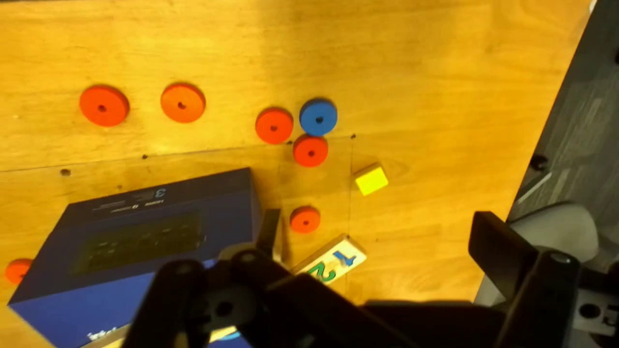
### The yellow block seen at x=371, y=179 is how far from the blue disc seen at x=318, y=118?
9.9 cm.

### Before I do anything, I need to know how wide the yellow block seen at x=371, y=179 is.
3.5 cm.

